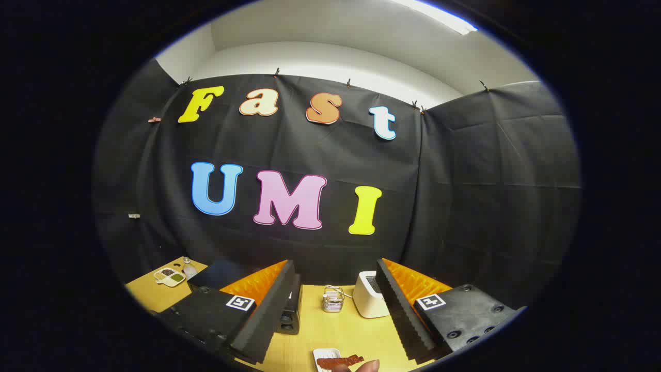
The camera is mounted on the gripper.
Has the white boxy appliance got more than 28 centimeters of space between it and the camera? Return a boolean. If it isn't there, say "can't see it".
true
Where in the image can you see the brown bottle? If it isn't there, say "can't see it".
can't see it
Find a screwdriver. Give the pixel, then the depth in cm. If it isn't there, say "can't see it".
can't see it
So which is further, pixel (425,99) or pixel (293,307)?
Pixel (425,99), I'd say.
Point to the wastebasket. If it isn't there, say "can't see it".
can't see it
